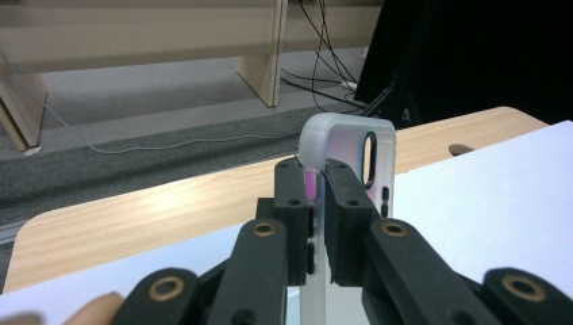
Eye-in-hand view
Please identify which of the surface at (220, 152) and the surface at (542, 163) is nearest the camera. the surface at (542, 163)
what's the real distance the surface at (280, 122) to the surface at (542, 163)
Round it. 1.3m
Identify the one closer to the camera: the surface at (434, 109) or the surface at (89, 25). the surface at (89, 25)
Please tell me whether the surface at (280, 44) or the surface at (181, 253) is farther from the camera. the surface at (280, 44)
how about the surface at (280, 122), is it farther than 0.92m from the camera yes
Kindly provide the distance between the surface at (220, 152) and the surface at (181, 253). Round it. 1.2m
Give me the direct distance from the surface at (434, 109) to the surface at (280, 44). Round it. 0.8m
